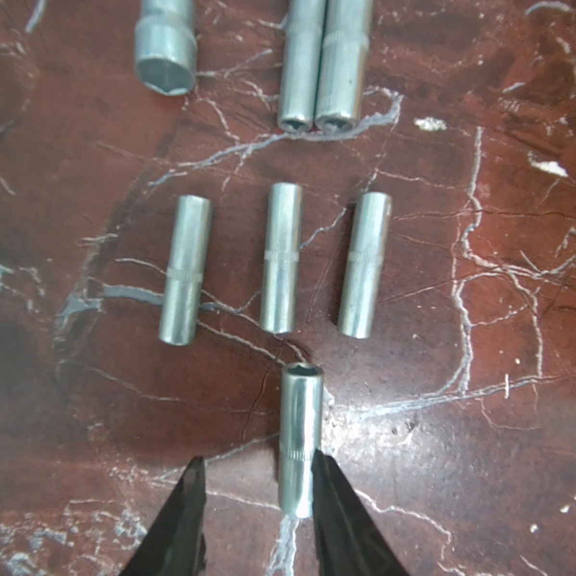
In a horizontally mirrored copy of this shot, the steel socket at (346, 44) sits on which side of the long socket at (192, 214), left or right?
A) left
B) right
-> A
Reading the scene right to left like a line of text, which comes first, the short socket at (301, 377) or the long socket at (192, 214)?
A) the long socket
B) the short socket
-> B
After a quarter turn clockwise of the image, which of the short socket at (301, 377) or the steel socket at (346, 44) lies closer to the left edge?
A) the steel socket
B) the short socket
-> B
